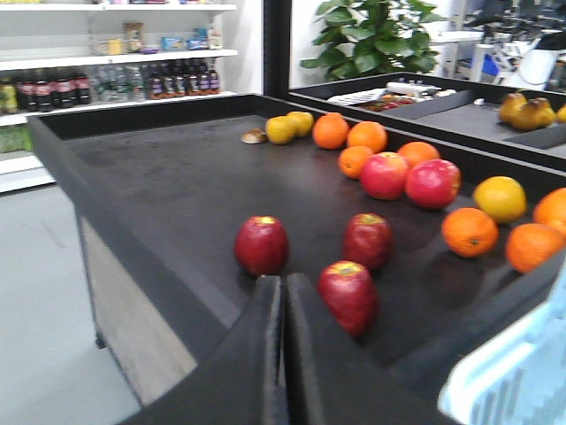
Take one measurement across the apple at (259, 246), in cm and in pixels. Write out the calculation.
True size ~ 7.5 cm
Endpoints: (233, 246), (288, 246)
Apparent size = 288 - 233 = 55 px
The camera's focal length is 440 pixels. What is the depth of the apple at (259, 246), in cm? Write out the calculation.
Distance = focal length * true size / apparent size = 440 * 7.5 / 55 = 60.0 cm
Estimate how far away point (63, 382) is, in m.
1.293
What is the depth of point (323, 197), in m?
0.873
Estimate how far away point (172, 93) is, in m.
3.043
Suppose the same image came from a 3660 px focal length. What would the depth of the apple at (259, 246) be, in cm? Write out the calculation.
Distance = focal length * true size / apparent size = 3660 * 7.5 / 55 = 499.1 cm
